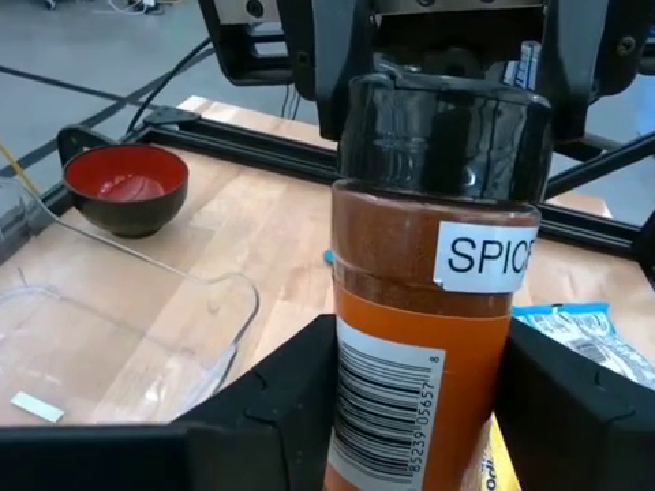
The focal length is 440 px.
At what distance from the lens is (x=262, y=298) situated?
445 millimetres

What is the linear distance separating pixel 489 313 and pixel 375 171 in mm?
33

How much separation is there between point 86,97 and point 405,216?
2.912 m

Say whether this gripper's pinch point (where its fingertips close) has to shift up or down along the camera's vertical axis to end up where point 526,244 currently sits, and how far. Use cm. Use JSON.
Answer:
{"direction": "up", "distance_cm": 2.0}

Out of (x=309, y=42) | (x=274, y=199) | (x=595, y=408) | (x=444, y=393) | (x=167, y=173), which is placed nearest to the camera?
(x=595, y=408)

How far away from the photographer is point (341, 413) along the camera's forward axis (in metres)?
0.090

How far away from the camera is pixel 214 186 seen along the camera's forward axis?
58.3cm

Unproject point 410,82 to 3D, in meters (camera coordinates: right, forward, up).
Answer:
(0.014, 0.073, 0.027)

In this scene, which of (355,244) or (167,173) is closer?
(355,244)

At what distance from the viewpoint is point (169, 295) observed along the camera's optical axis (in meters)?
0.431

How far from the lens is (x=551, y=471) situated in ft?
0.228

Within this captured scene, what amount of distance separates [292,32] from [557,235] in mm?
575

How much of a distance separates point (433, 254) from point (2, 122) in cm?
270.2

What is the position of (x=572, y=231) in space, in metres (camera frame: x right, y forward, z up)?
(0.353, 0.607, 0.021)

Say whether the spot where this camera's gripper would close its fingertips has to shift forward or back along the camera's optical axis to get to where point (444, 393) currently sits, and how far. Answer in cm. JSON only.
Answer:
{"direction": "back", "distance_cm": 2.8}

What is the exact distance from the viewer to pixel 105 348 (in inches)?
14.84

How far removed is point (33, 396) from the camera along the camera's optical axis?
13.28 inches

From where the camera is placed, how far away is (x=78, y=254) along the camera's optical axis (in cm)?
45.5

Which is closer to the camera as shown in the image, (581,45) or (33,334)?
(581,45)

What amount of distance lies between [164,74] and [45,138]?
1.006m

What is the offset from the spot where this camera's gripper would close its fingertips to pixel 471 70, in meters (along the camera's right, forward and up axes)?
(0.033, 0.051, 0.085)

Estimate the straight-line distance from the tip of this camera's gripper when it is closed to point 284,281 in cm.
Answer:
36.6

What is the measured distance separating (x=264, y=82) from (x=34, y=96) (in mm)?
2831

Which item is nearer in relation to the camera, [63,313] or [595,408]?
[595,408]

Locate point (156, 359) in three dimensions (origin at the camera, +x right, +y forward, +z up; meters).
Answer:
(-0.140, 0.375, -0.094)

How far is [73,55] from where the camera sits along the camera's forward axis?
293.1 centimetres

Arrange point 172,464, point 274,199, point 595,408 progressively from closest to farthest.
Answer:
point 172,464 → point 595,408 → point 274,199
